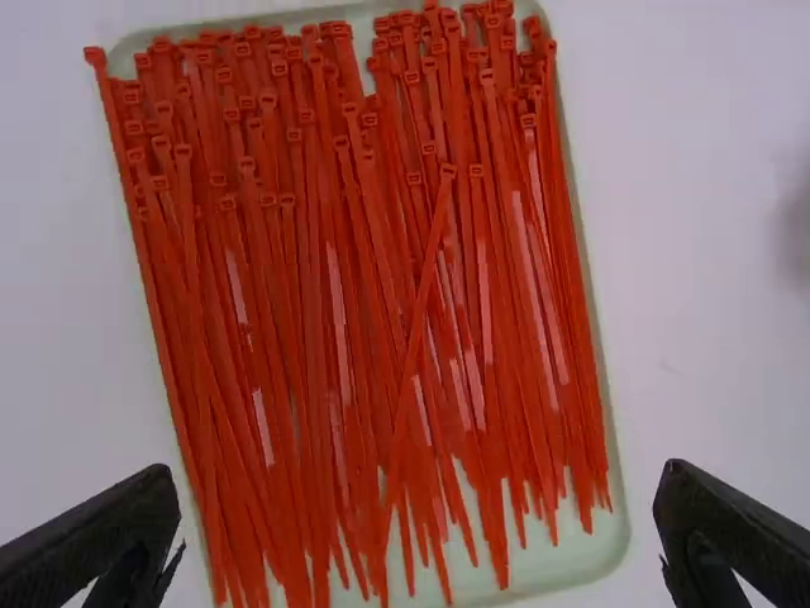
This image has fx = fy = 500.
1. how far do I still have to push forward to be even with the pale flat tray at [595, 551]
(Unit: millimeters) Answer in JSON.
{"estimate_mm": 150}
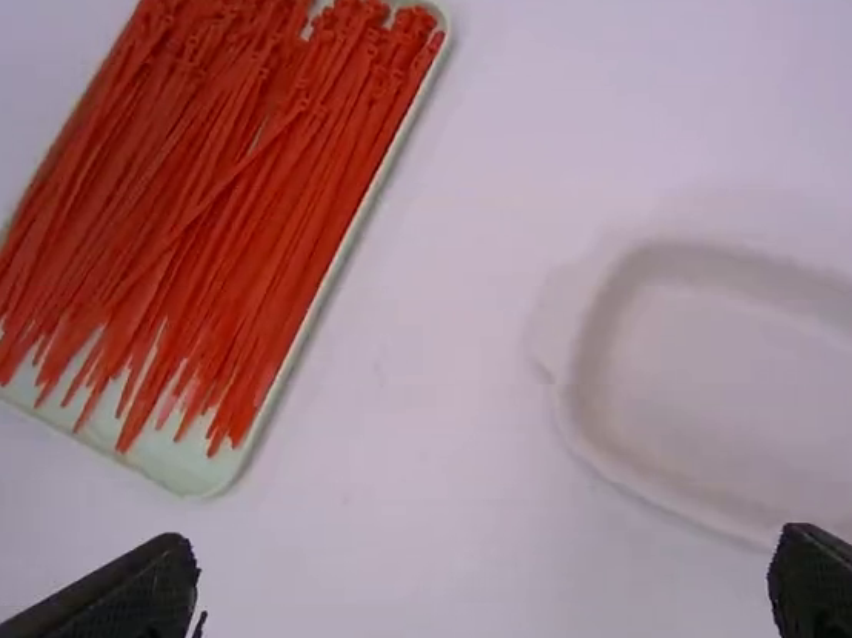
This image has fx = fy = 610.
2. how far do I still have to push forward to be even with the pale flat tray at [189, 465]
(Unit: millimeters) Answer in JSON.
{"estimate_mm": 234}
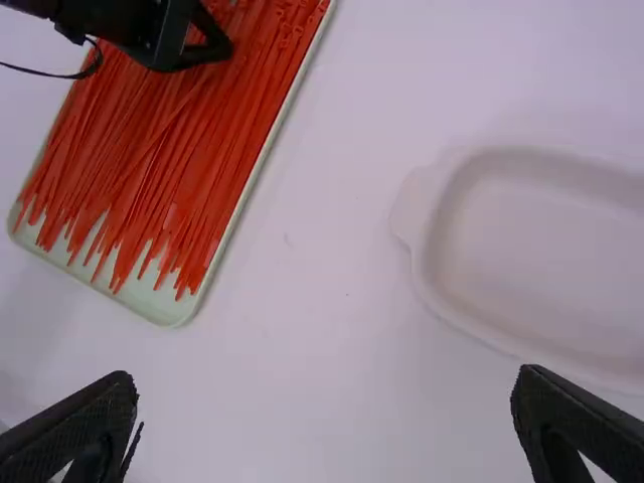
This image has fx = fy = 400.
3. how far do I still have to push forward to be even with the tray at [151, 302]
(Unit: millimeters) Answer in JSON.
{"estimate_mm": 244}
